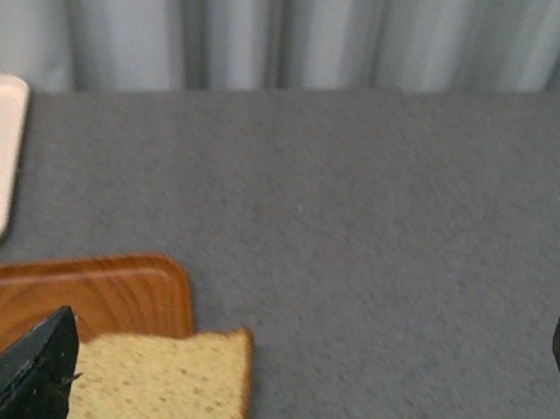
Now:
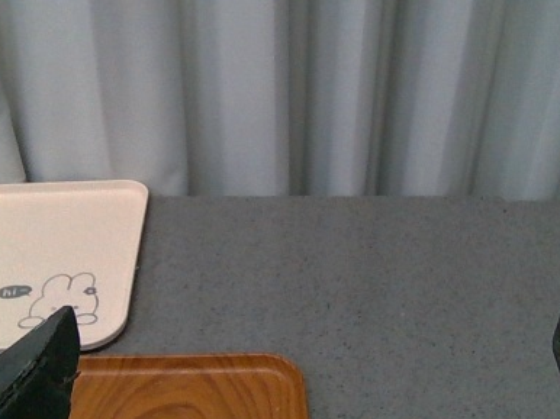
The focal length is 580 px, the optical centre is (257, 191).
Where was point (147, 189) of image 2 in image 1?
[27, 85]
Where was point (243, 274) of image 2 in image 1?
[134, 173]
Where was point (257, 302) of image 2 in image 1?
[150, 201]
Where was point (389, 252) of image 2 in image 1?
[288, 146]
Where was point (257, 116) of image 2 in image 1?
[145, 2]
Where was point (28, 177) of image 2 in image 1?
out of view
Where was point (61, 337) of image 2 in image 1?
on the gripper
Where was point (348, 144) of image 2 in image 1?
[246, 33]
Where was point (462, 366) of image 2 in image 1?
[356, 255]
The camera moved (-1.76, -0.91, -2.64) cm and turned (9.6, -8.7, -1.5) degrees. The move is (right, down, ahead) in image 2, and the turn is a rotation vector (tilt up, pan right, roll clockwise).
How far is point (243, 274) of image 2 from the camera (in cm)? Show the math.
Same point in image 1: (134, 173)
Lens distortion: small
Without the rotation = (134, 173) rotated by (-9.6, 8.7, 1.5) degrees = (223, 268)
Parallax in x = 223 − 243 = -20 px
Pixels from centre = 223 − 257 = -34 px
Depth = (focal length × move right − pixels from centre × move ahead) ÷ parallax = (580 × (-1.76) − (-34) × (-2.64)) ÷ (-20) = (-1020.8 − 89.76) ÷ (-20) = -1110.56 ÷ (-20) = 55.5 cm
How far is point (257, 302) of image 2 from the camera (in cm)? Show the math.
Same point in image 1: (150, 201)
Lens distortion: small
Without the rotation = (150, 201) rotated by (-9.6, 8.7, 1.5) degrees = (237, 297)
Parallax in x = 237 − 257 = -20 px
Pixels from centre = 237 − 257 = -20 px
Depth = (focal length × move right − pixels from centre × move ahead) ÷ parallax = (580 × (-1.76) − (-20) × (-2.64)) ÷ (-20) = (-1020.8 − 52.8) ÷ (-20) = -1073.6 ÷ (-20) = 53.7 cm
